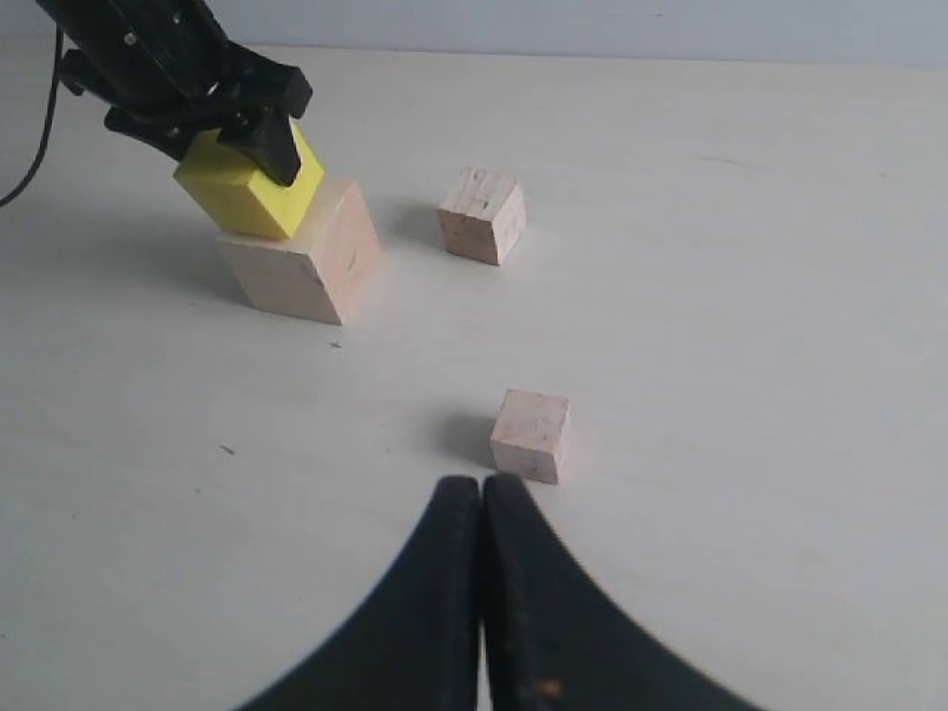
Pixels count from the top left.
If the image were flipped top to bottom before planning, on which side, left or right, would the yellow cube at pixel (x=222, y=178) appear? left
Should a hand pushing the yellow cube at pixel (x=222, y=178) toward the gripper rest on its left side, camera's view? yes
